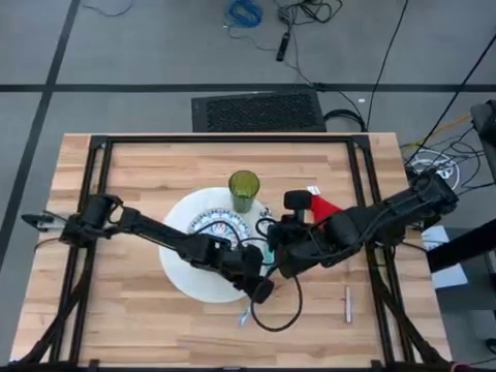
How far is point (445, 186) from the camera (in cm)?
66.3
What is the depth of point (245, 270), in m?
0.730
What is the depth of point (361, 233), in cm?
56.8
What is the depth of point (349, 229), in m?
0.569
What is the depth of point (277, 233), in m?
0.684
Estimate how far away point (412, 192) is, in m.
0.606
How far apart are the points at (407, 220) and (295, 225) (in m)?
0.305
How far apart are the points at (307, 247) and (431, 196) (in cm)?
24.6
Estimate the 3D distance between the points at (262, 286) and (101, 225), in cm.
40.0
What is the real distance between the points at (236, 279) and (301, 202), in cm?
26.4
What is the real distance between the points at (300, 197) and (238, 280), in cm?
27.3
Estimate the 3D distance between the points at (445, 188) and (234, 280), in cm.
50.9
